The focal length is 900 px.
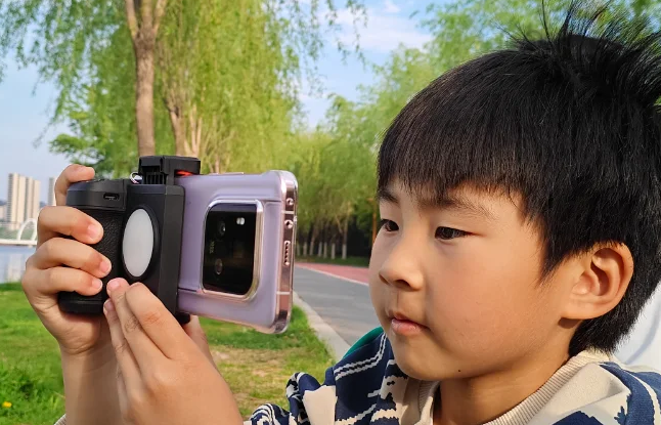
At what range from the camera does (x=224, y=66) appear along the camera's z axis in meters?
8.83

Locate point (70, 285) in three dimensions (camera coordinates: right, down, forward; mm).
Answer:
(-301, 84, 1021)

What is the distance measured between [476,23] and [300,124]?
601 centimetres

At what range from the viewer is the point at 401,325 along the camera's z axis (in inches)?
36.5

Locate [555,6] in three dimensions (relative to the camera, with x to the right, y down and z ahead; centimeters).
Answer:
(29, -27, 122)

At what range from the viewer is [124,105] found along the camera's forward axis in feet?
35.8

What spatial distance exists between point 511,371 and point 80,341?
0.51 metres

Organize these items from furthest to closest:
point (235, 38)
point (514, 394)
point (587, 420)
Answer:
point (235, 38) → point (514, 394) → point (587, 420)

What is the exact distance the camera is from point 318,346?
7.04m

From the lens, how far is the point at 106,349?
1104 millimetres

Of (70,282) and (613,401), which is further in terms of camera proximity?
(70,282)

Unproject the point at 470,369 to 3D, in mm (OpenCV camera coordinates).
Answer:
(145, 164, 934)

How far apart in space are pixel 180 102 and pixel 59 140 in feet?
57.2

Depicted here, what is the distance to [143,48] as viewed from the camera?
753 cm

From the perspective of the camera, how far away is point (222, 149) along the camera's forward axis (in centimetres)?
1369

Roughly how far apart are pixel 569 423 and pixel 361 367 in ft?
1.15

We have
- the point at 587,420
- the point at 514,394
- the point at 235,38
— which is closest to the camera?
the point at 587,420

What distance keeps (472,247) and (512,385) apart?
0.19 meters

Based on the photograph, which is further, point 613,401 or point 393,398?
point 393,398

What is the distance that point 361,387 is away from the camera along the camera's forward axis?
3.72ft

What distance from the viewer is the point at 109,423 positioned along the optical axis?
42.7 inches

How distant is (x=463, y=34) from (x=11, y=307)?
1124cm

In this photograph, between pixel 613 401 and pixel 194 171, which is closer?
pixel 613 401
